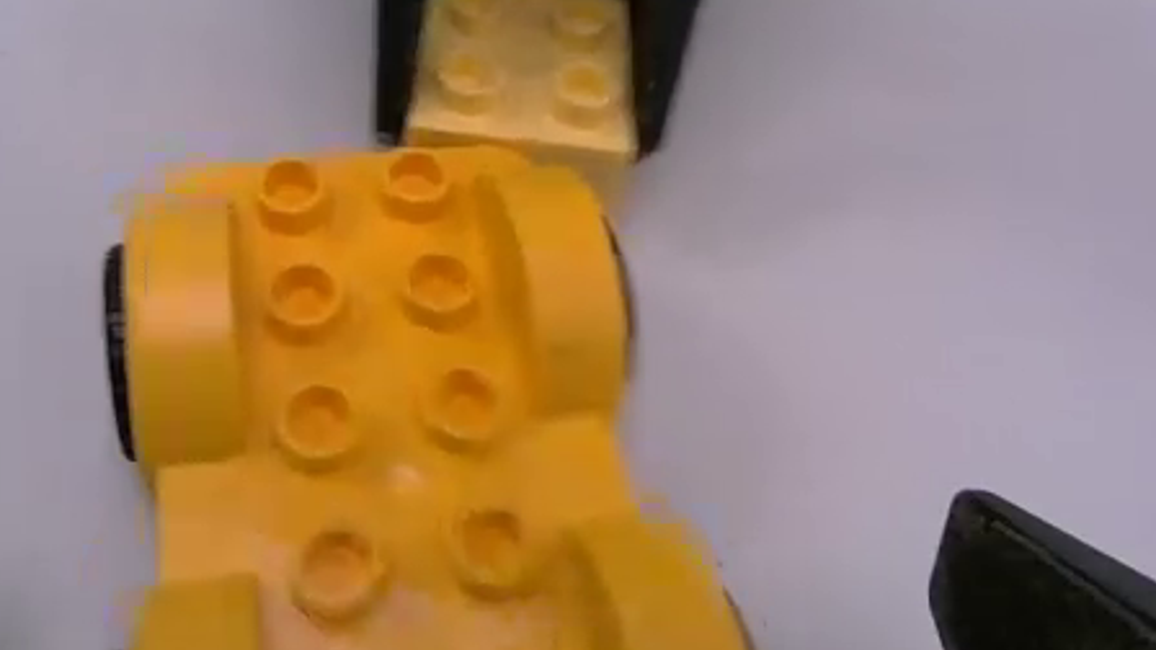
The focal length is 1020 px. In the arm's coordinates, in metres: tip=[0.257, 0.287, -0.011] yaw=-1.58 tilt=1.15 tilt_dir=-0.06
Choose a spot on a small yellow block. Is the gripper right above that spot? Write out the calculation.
Small yellow block: at (522, 70)
Going straight down, the gripper lands at: (434, 586)
Gap right in the picture: about 0.012 m
Gap up in the picture: about 0.075 m
Picture right, in the arm's axes = (cos(yaw), sin(yaw)) = (cos(-1.58), sin(-1.58)) = (-0.009, -1.000)
Picture up, in the arm's axes = (-sin(yaw), cos(yaw)) = (1.000, -0.009)
Move = gap right * picture right + gap up * picture up = 0.012 * (-0.009, -1.000) + 0.075 * (1.000, -0.009) = (0.075, -0.013) m
New position = tip + move = (0.257, 0.287) + (0.075, -0.013) = (0.332, 0.274) m
Distance to move = sqrt(0.075^2 + (-0.013)^2) = 0.076 m
Lined up (within 0.02 m)? 0.076 >= 0.02, so no
